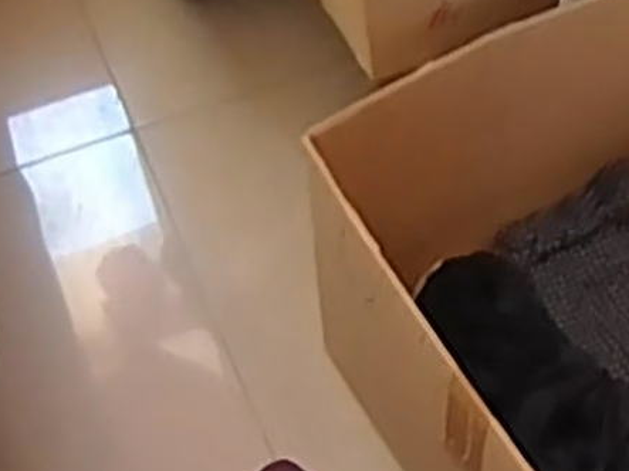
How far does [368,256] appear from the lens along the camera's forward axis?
75.7 cm

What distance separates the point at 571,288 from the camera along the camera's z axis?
1.010 metres

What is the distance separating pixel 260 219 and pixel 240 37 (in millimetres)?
249

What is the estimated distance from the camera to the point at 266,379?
156.9 centimetres

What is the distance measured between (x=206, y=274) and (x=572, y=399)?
0.760m

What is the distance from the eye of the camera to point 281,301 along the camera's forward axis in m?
1.526

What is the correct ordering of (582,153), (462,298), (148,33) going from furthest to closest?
(148,33) > (582,153) > (462,298)

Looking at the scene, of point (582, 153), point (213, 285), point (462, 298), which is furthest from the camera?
point (213, 285)

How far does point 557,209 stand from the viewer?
106.1 cm

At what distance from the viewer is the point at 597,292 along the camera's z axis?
1006 mm

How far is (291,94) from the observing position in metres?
1.385

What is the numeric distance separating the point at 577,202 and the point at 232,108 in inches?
19.69

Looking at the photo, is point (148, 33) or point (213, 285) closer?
point (148, 33)

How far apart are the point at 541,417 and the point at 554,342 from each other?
6.9 cm

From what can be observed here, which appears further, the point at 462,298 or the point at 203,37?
the point at 203,37

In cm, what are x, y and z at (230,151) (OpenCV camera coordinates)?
(-10.6, -10.7, 142.3)

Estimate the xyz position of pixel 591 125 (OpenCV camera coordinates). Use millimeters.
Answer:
(253, -100, 1006)

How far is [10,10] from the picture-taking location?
4.299 feet

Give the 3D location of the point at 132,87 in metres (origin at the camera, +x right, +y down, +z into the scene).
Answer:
(-0.216, -0.176, 1.341)

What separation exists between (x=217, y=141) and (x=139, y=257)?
144.2 centimetres

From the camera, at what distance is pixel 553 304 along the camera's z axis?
1.008 m

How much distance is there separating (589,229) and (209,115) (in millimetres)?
543
